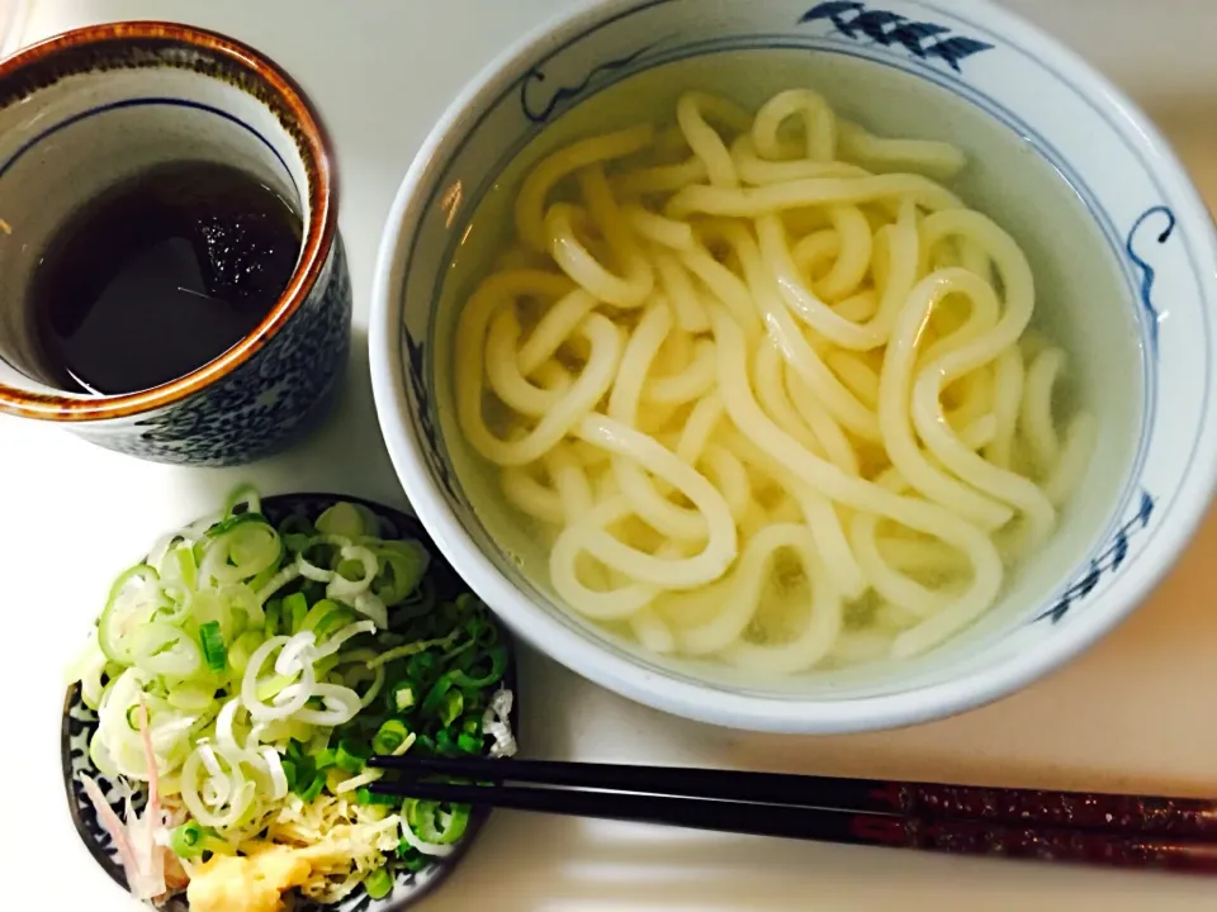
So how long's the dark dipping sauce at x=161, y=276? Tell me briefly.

I'd guess 6.6 cm.

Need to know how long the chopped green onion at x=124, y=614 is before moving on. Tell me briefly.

Around 2.3 cm, longest side.

